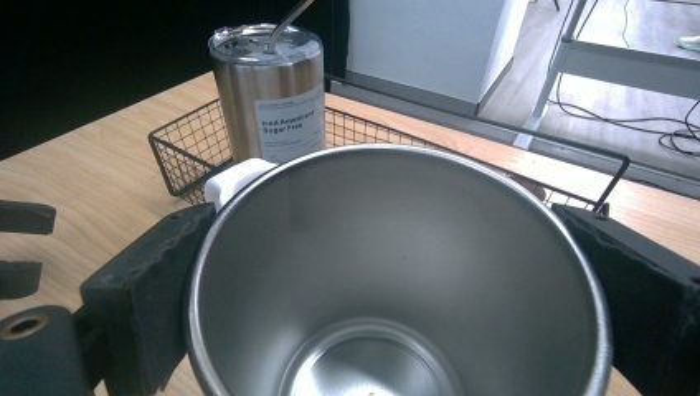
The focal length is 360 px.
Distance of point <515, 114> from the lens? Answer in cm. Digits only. 188.5
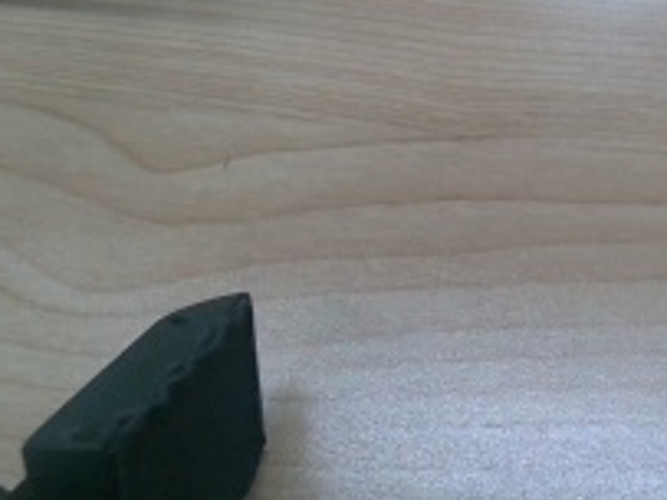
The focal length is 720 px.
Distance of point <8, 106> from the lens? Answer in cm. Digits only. 15.0
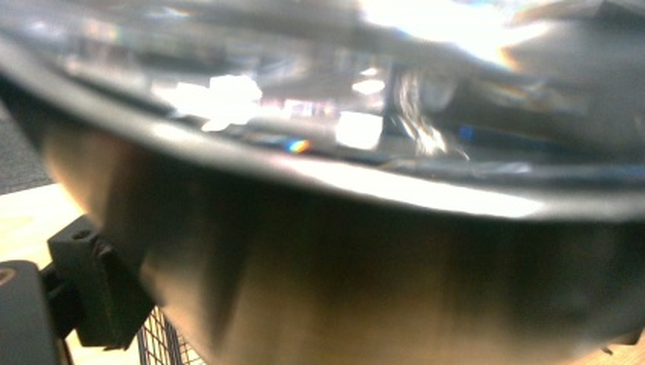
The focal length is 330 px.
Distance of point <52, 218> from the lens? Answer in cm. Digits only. 29.7
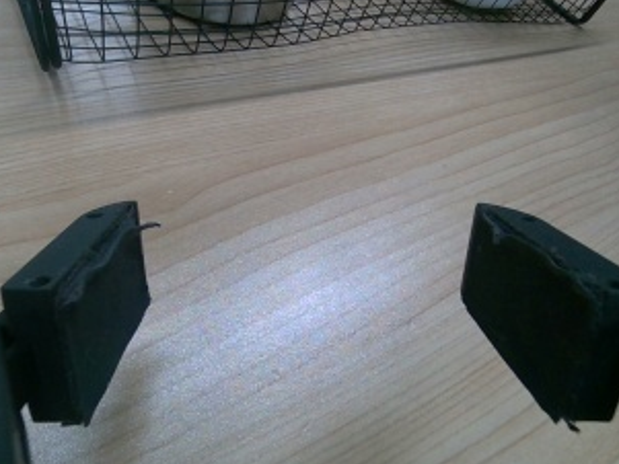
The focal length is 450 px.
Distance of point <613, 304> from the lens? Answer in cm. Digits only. 7.0
